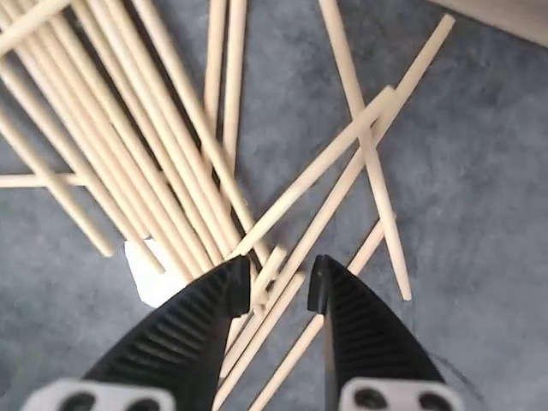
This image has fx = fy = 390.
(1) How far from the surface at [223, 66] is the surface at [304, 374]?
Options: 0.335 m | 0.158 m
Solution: 0.158 m
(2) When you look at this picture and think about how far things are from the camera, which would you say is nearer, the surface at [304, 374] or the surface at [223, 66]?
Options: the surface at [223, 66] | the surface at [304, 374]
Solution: the surface at [223, 66]
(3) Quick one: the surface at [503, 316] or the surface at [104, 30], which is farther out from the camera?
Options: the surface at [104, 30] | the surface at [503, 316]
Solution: the surface at [503, 316]
